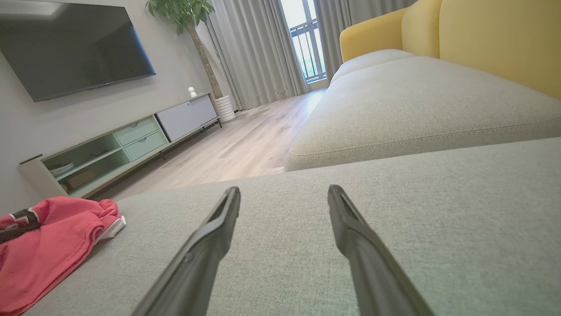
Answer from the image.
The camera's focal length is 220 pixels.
Of pixel <459, 221> and the yellow backrest near <482, 34>, the one nearer the lens is pixel <459, 221>.
The garment near <44, 245> has a depth from the camera of twenty-seven centimetres.
The vector from pixel <447, 107> to the garment near <44, 245> has a length of sixty-nine centimetres.
Pixel <447, 107> and pixel <51, 124> differ in depth, and the closer of them is pixel <447, 107>.
In camera coordinates, the TV cabinet near <131, 140> has a depth of one hundred eighty-nine centimetres.
Pixel <105, 144> sits one hundred eighty-five centimetres from the camera.
